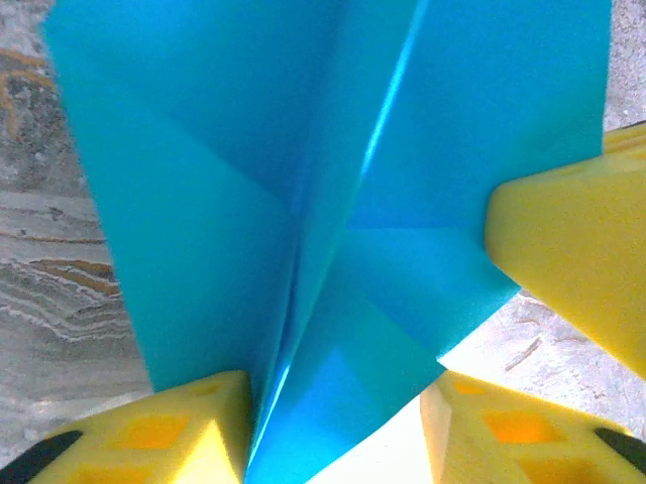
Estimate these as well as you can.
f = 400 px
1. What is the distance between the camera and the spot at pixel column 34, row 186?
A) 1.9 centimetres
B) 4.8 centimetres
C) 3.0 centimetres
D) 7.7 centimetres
D
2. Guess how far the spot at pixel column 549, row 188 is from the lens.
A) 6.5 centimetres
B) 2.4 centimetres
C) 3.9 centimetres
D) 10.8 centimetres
A
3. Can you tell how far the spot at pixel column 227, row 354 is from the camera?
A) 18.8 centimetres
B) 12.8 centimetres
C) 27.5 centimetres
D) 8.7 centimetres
D
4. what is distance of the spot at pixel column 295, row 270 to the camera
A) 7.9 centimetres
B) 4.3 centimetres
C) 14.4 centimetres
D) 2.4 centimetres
A
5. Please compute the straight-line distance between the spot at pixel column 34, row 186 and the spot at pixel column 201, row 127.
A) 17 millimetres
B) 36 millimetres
B
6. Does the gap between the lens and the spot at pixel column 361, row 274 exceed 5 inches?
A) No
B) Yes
A
